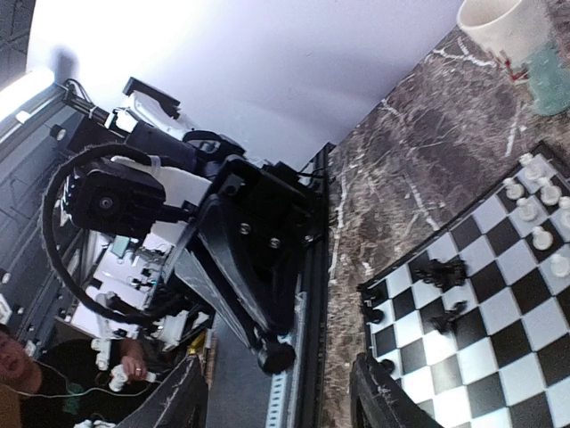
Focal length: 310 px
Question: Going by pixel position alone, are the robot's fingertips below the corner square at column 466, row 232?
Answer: yes

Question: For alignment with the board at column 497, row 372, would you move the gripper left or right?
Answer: right

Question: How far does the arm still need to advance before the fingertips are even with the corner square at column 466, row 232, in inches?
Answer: 7 inches

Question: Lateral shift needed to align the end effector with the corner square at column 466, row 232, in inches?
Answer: right by 8 inches

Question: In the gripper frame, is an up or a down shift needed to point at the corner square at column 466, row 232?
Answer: down

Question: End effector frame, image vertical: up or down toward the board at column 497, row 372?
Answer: down

